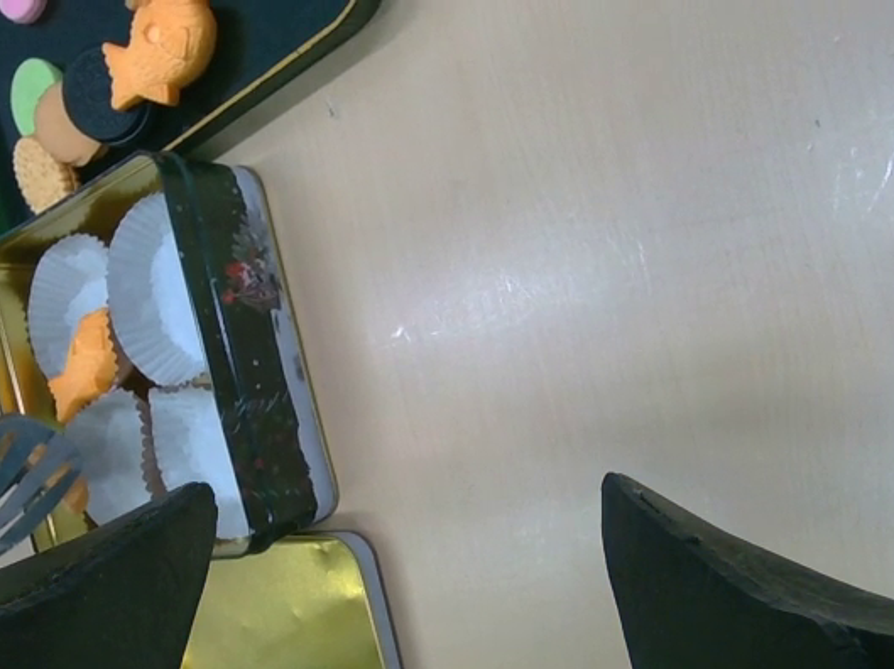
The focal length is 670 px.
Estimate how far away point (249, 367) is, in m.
0.28
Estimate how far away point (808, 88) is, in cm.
19.7
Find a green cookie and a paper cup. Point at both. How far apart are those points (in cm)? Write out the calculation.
Green cookie: pixel (38, 75), depth ≈ 35.5 cm
Paper cup: pixel (158, 330), depth ≈ 33.8 cm
Difference across the image ≈ 15.7 cm
Depth difference = 35.5 − 33.8 = 1.7 cm
Straight-line distance = √(difference across the image² + depth difference²) = √(15.7² + 1.7²) = 15.8 cm
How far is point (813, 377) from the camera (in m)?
0.21
